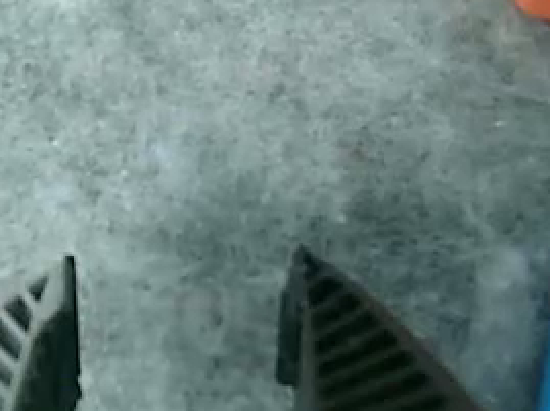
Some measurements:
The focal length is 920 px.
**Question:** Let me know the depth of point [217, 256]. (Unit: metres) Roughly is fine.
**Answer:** From where the picture was taken, point [217, 256] is about 0.15 m away.

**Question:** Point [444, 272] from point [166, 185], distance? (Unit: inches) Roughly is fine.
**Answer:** distance from point [444, 272] to point [166, 185] is roughly 2 in

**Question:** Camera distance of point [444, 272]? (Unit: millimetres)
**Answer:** From where the picture was taken, point [444, 272] is about 146 mm away.

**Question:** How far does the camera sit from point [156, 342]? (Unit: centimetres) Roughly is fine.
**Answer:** From where the picture was taken, point [156, 342] is about 15 cm away.

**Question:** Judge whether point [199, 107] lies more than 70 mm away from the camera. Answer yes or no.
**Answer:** Yes

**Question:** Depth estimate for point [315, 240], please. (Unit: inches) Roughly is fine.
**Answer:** The range from the camera to point [315, 240] is 6 in.

